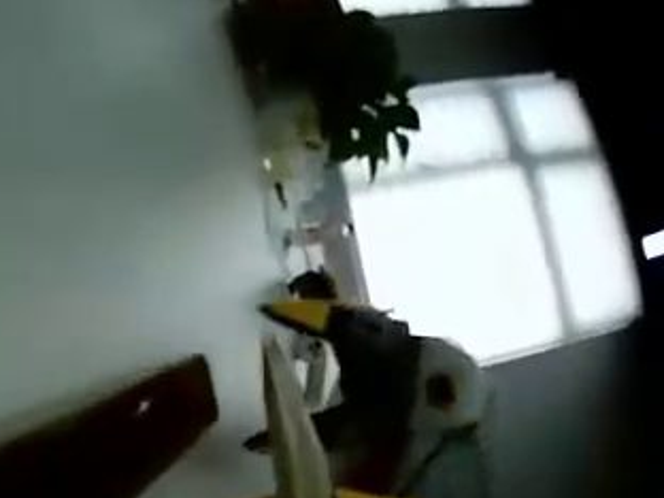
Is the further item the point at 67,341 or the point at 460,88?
the point at 460,88

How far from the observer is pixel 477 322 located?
2526 millimetres

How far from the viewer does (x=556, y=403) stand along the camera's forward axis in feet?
7.903

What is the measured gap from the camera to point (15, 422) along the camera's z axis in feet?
0.515

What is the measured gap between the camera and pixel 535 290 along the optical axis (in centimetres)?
253.4

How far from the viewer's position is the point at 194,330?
419 mm

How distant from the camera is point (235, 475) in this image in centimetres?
40.7

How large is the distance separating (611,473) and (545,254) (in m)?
1.581

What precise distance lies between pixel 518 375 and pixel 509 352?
0.155 meters

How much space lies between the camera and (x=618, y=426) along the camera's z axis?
234.8 cm

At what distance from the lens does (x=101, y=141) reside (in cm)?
28.4

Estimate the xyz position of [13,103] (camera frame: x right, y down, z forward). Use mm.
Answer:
(-178, -89, 197)

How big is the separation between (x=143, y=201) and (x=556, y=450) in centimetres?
286.0

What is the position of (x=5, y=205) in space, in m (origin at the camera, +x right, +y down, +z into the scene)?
(-0.162, -0.027, 0.178)

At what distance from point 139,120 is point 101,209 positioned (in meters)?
0.134

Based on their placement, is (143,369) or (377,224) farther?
(377,224)

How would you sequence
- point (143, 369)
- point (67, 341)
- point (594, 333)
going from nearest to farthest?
point (67, 341), point (143, 369), point (594, 333)

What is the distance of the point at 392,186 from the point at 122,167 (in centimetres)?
243.5

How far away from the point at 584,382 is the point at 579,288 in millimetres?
598

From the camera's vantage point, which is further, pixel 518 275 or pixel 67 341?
pixel 518 275

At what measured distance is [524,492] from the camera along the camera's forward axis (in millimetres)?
2325

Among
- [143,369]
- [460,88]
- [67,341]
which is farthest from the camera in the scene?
[460,88]

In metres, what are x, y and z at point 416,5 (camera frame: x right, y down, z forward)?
(0.610, -1.780, 2.857)
